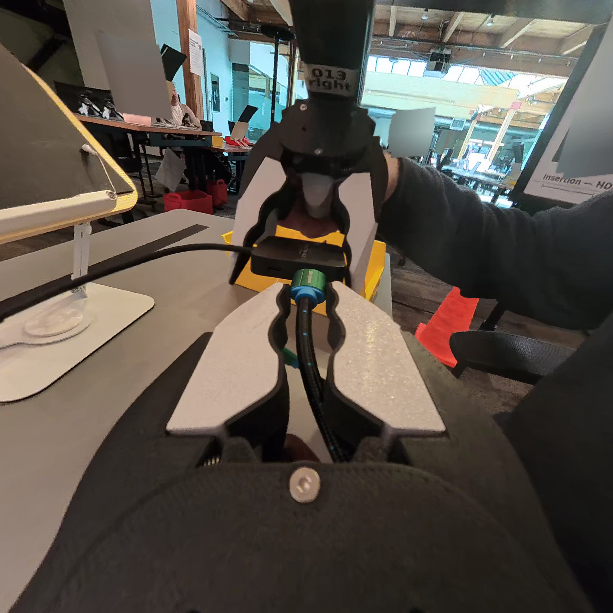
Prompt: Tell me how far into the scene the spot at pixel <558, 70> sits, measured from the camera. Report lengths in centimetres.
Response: 469.7 cm

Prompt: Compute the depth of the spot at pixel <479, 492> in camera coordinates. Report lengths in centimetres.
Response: 5.1 cm

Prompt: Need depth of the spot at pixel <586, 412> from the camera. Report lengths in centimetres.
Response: 21.0 cm

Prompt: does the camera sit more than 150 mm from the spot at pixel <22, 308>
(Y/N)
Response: Y

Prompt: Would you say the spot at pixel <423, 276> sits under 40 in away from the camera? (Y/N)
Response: N

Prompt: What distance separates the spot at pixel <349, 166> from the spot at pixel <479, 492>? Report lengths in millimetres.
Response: 209 mm

